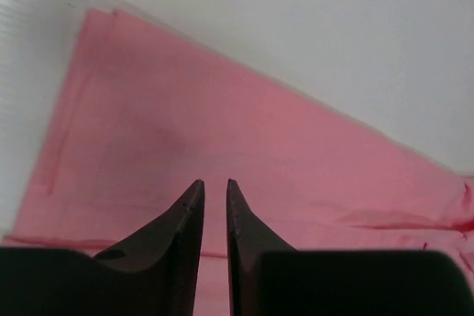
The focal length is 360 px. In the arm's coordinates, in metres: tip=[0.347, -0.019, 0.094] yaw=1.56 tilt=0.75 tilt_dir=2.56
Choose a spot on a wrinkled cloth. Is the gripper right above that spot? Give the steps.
Wrinkled cloth: pixel (158, 114)
Going straight down, the gripper lands at: (160, 142)
Offset right in the picture: about 0.000 m
Offset up in the picture: about 0.017 m
Picture right, in the arm's axes = (cos(yaw), sin(yaw)) = (cos(1.56), sin(1.56)) = (0.011, 1.000)
Picture up, in the arm's axes = (-sin(yaw), cos(yaw)) = (-1.000, 0.011)
Move = offset right * picture right + offset up * picture up = 0.000 * (0.011, 1.000) + 0.017 * (-1.000, 0.011) = (-0.017, 0.000) m
Goal = tip + move = (0.347, -0.019) + (-0.017, 0.000) = (0.330, -0.019) m
Length of the move = sqrt((-0.017)^2 + 0.000^2) = 0.017 m
Lined up (within 0.02 m)? 0.017 < 0.02, so yes
